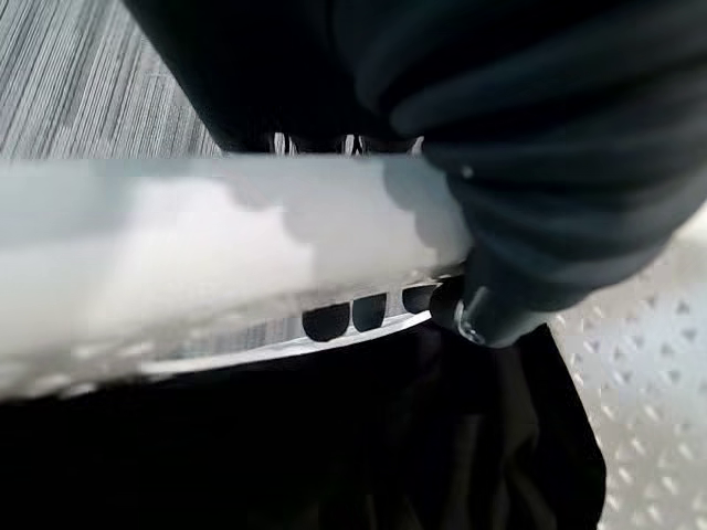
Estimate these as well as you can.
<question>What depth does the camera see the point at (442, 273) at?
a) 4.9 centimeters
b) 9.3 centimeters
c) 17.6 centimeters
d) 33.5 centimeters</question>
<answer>b)</answer>
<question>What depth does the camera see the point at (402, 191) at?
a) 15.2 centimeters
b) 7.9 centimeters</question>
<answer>b)</answer>
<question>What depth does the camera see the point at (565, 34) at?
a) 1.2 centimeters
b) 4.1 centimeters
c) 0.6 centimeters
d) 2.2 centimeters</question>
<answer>b)</answer>
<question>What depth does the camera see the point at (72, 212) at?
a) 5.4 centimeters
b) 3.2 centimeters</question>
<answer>a)</answer>
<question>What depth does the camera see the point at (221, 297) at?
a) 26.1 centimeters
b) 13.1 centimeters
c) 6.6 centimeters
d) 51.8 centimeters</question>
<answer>c)</answer>
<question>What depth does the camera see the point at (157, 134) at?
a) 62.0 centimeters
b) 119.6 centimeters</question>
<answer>a)</answer>
